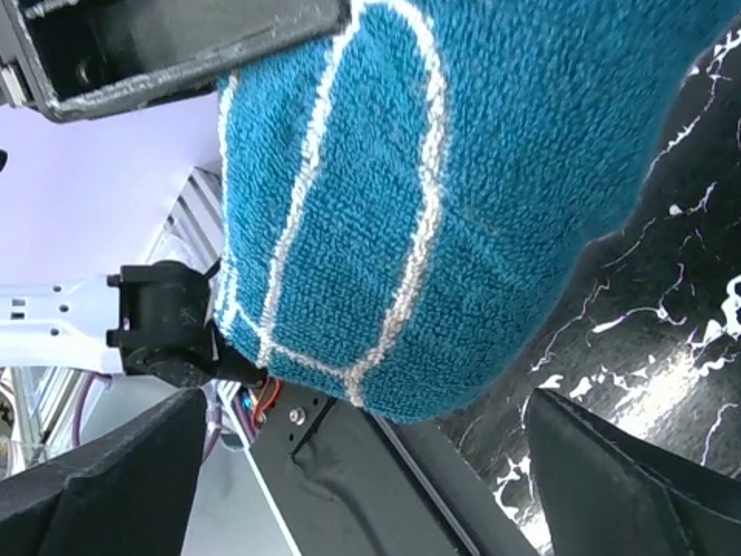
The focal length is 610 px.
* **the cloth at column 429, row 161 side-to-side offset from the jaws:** 0.5 inches to the right.
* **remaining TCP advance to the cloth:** 0.8 inches.
